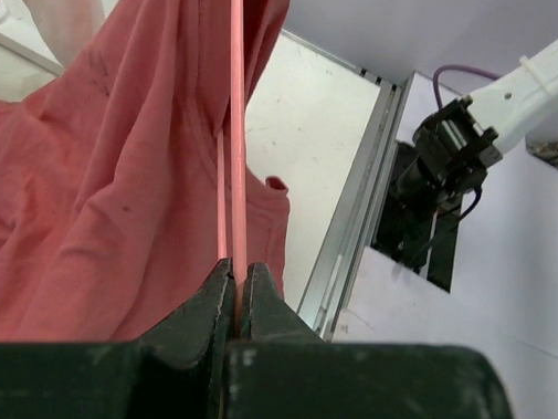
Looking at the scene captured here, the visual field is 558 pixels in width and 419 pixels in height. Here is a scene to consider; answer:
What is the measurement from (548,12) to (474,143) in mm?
342

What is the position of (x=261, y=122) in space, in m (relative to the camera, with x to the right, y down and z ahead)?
(-0.024, -0.116, 0.581)

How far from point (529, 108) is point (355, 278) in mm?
242

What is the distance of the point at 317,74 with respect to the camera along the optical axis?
680mm

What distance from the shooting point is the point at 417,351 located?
0.035 metres

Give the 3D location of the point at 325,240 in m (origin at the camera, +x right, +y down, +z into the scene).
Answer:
(0.054, 0.036, 0.510)

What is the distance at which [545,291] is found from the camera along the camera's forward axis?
595 millimetres

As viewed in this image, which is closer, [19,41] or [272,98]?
[19,41]

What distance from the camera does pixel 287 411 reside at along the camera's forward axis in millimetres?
31

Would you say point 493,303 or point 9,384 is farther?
point 493,303

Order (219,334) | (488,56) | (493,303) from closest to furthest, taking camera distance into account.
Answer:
1. (219,334)
2. (493,303)
3. (488,56)

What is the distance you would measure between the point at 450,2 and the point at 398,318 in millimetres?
486

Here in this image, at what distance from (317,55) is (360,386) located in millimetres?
728

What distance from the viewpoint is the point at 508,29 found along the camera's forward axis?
67.3cm

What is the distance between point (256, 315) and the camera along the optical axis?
0.096 metres

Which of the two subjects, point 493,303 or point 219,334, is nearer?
point 219,334

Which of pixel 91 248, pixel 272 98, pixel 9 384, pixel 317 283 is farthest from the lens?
pixel 272 98

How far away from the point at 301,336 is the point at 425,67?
758mm

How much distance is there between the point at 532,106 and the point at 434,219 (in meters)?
0.191

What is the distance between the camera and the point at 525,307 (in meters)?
0.566

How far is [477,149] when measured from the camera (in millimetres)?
450

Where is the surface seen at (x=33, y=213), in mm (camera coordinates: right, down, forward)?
(-200, 4, 343)

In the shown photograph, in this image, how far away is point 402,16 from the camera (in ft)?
2.301
